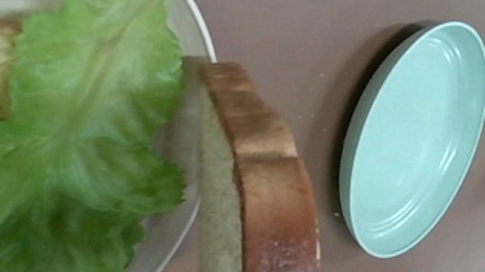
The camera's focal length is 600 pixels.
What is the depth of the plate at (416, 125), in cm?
48.5
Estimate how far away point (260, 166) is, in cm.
15.0
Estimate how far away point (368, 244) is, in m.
0.492
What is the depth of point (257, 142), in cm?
16.0
